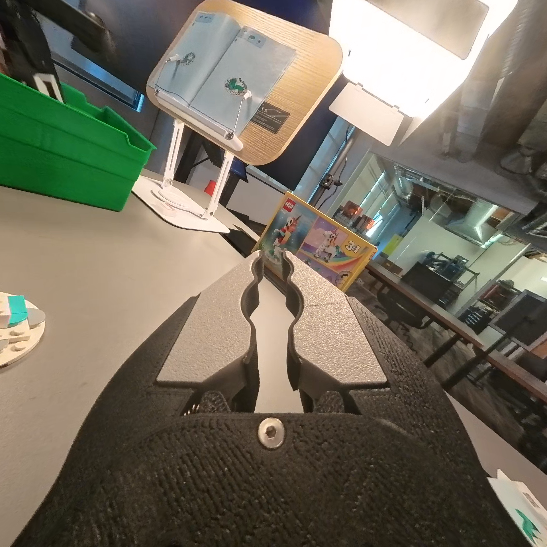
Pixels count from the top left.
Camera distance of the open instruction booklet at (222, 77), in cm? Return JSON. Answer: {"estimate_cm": 40.7}
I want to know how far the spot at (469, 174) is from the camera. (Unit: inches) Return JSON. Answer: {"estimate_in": 152.1}
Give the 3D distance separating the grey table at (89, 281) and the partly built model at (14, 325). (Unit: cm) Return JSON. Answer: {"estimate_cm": 6.8}
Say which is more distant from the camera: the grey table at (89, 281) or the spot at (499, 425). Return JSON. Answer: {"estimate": "spot at (499, 425)"}
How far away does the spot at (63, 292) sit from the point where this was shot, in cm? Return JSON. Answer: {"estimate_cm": 17.1}
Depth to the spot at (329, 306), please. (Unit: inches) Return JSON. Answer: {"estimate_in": 3.6}
